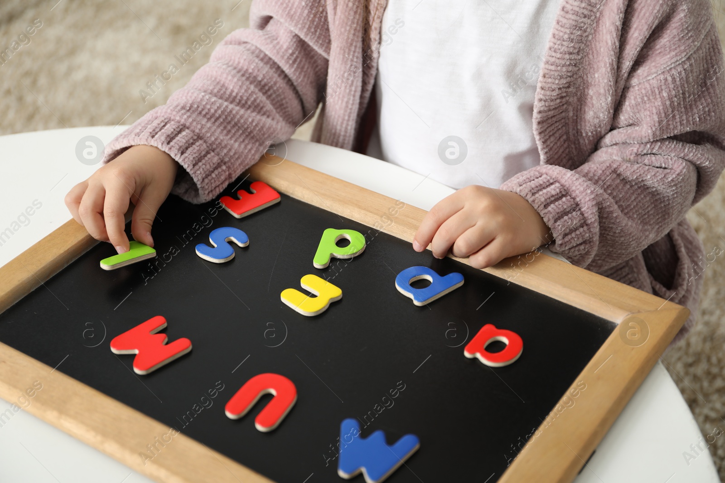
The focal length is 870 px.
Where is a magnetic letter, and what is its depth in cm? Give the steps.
Location: (149, 345)
Edge pixels: (111, 344), (190, 347)
Apparent size = sqrt((190 - 111)^2 + (347 - 344)^2) = 79 px
Real size ≈ 4.3 cm
Depth = focal length * real size / apparent size = 870 * 4.3 / 79 = 47.4 cm
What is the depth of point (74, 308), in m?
0.495
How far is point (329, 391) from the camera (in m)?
0.456
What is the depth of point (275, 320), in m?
0.490
